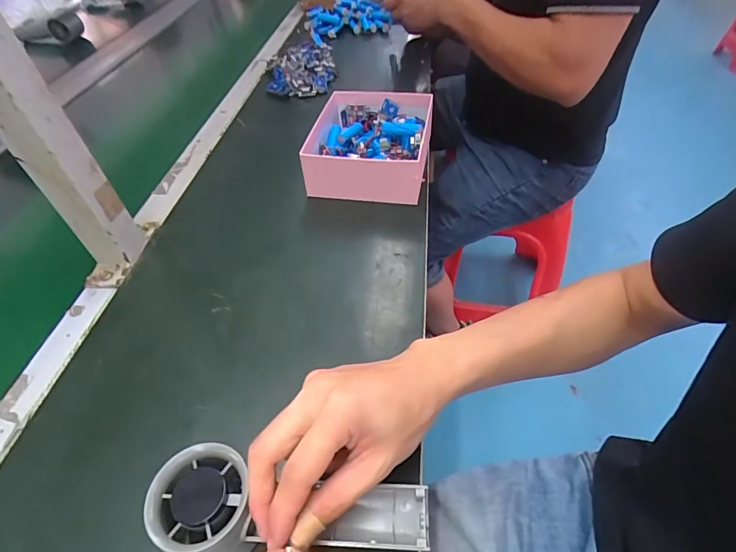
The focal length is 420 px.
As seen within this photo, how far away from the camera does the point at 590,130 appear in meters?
0.752

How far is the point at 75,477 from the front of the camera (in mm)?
304

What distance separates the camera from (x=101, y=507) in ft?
0.964

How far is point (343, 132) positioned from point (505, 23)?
1.004 feet

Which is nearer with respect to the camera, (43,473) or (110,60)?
(43,473)

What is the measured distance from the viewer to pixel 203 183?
0.529 meters

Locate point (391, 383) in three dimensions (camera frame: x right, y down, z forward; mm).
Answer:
(14, 66, 259)

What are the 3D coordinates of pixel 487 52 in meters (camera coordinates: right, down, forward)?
(0.179, -0.335, 0.634)

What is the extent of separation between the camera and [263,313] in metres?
0.389

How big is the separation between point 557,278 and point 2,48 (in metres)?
1.015

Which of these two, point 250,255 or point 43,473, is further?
point 250,255

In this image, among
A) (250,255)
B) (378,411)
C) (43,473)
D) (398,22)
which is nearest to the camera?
(378,411)

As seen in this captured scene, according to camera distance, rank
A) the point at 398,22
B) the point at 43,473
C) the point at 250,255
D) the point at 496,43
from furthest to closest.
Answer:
1. the point at 398,22
2. the point at 496,43
3. the point at 250,255
4. the point at 43,473

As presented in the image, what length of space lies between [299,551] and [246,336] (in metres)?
0.194

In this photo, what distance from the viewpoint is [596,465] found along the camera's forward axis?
407 mm

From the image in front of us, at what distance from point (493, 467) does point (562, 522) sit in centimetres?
7.5

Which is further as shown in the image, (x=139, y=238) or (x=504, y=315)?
(x=139, y=238)

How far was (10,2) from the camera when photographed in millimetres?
1071

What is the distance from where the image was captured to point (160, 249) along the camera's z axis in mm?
454

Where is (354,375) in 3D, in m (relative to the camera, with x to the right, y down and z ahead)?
(-0.008, 0.061, 0.259)

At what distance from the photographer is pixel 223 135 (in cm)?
61.5

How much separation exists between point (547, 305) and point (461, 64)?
0.874 metres

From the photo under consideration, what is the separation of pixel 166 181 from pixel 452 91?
78.0cm
